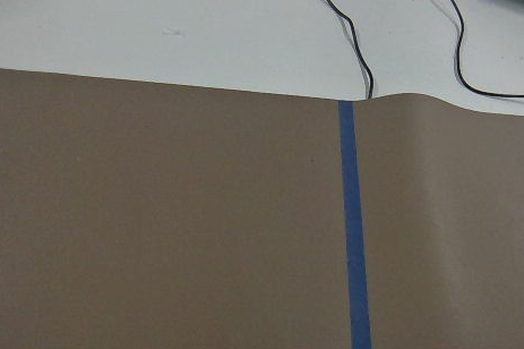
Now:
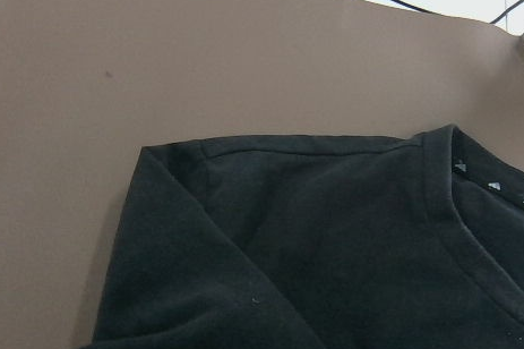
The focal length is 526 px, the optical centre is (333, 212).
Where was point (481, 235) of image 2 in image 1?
out of view
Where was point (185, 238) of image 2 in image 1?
out of view
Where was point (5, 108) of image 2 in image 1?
[501, 300]
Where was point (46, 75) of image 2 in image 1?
[506, 258]
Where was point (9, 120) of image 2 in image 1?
[512, 312]
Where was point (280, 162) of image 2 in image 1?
out of view
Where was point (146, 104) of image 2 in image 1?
out of view
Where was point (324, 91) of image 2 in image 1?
out of view
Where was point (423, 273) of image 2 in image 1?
out of view
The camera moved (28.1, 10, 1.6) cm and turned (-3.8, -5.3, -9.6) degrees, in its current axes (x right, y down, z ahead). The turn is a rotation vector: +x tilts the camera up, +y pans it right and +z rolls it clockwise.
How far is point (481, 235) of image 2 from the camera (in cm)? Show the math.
Same point in image 1: out of view, so can't triangulate
Estimated depth: about 27.4 cm
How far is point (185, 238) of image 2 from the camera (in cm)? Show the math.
Same point in image 1: out of view, so can't triangulate
Estimated depth: about 23.3 cm
